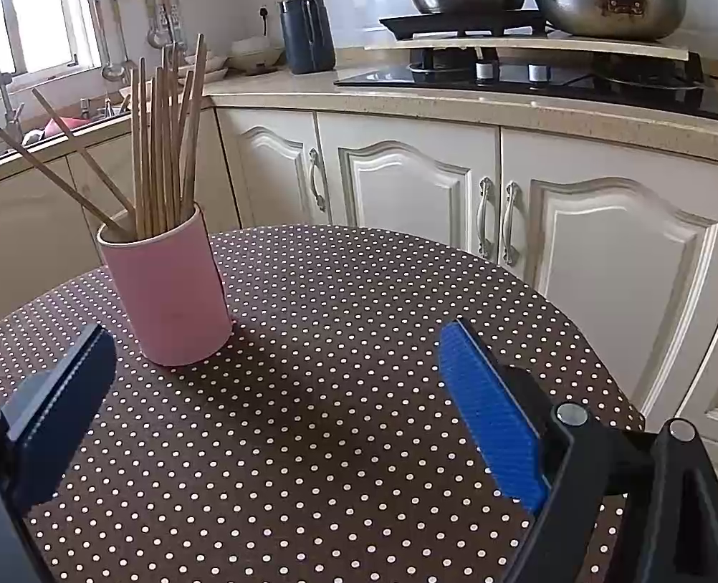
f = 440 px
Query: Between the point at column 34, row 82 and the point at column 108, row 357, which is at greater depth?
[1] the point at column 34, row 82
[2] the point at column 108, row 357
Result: [1]
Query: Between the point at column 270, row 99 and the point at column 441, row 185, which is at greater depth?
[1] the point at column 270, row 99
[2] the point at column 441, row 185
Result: [1]
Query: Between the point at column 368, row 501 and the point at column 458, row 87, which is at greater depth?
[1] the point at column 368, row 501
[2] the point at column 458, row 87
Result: [2]
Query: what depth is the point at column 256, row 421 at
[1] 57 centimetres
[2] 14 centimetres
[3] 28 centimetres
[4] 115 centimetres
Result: [3]
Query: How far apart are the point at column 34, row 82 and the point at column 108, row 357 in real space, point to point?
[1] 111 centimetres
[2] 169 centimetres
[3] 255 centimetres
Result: [2]
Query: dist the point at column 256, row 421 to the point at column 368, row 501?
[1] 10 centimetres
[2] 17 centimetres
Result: [1]
